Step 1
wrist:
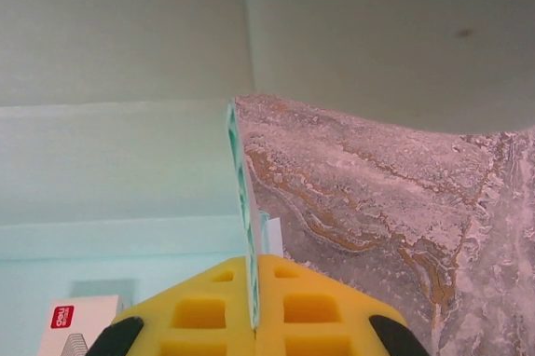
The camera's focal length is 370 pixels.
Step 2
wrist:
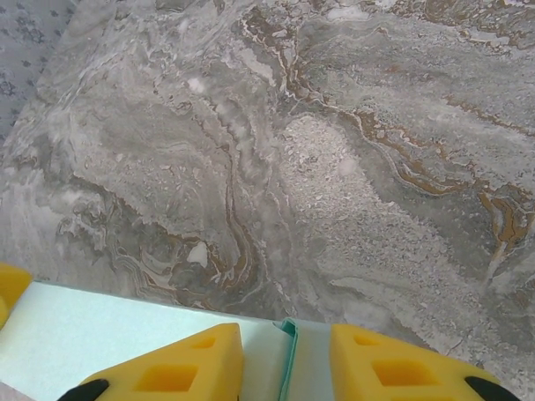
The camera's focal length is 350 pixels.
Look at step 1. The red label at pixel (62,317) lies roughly 110 mm from the fingertips.
